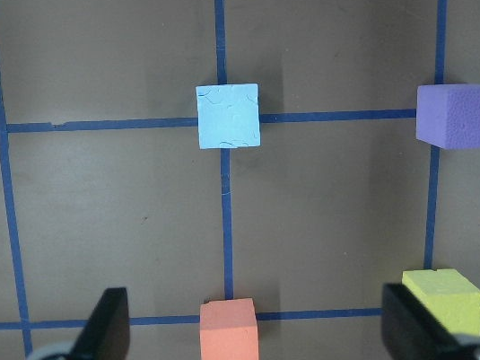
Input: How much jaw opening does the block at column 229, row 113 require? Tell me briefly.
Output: 2.3 in
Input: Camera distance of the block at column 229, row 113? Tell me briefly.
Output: Somewhere near 15.8 in.
